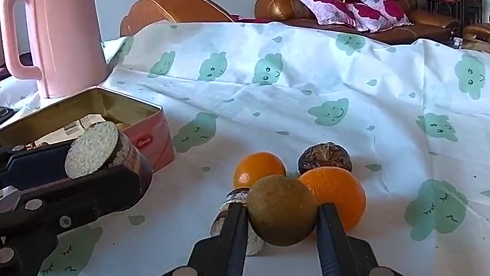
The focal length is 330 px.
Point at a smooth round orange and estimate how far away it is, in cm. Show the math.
Pixel: (332, 185)
Edges: (314, 168), (362, 215)
Span in pixels = sqrt((362 - 314)**2 + (215 - 168)**2) = 67 px
True span ~ 4.1 cm
Depth = focal length * true span / span in pixels = 330 * 4.1 / 67 = 20.2 cm
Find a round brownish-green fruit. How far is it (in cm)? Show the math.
Pixel: (282, 207)
Edges: (246, 204), (317, 218)
Span in pixels = sqrt((317 - 246)**2 + (218 - 204)**2) = 72 px
True span ~ 2.6 cm
Depth = focal length * true span / span in pixels = 330 * 2.6 / 72 = 11.9 cm
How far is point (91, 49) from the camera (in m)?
0.474
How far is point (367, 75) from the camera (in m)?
0.417
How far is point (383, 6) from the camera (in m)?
2.894
